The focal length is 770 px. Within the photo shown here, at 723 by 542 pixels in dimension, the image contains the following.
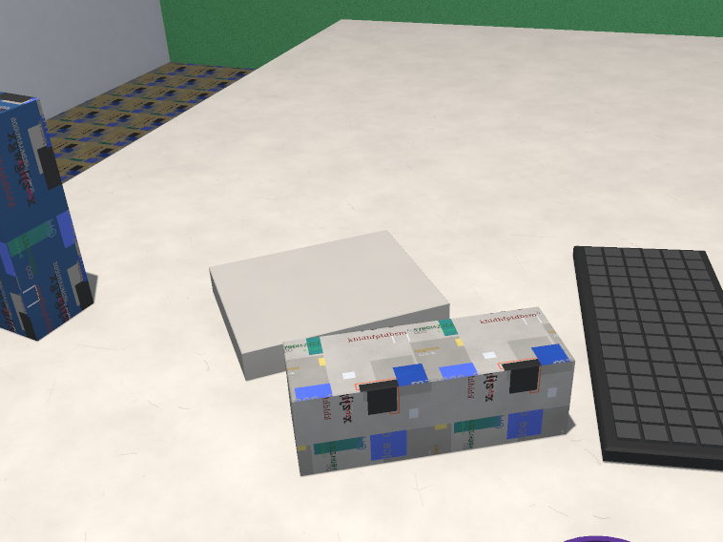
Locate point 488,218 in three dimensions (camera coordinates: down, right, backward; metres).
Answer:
(-0.062, 0.148, -0.896)

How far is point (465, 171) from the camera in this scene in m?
1.013

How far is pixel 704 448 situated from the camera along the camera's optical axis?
1.793 feet

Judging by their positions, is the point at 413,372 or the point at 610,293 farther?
the point at 610,293

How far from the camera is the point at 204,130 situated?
119.1cm

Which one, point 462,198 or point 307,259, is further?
point 462,198

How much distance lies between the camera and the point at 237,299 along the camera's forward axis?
28.06 inches

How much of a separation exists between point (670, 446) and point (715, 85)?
2.972 feet

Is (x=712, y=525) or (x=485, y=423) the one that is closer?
(x=712, y=525)

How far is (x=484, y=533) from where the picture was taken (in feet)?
1.667

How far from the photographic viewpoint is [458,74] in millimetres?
1377

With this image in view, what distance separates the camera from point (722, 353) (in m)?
0.634

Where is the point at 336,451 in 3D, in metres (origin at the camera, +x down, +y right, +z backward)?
(0.130, -0.018, -0.552)

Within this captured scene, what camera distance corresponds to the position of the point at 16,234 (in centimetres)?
67.3

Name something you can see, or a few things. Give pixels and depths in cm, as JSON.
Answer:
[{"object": "keyboard", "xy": [659, 356], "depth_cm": 63.4}, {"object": "box", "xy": [22, 220], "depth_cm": 67.6}]

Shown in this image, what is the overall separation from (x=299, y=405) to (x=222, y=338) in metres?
0.209

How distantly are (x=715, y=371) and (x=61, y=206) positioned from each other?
586mm

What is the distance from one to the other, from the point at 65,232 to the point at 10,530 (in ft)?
0.958
